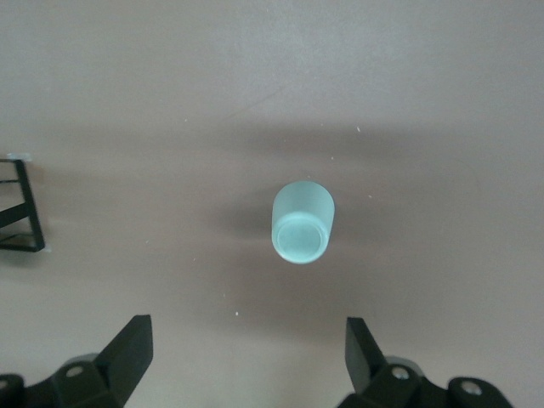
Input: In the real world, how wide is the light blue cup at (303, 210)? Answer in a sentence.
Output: The estimated width of the light blue cup at (303, 210) is 6.3 cm.
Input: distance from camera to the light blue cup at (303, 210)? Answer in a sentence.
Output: The distance between the lens and the light blue cup at (303, 210) is 32.5 cm.
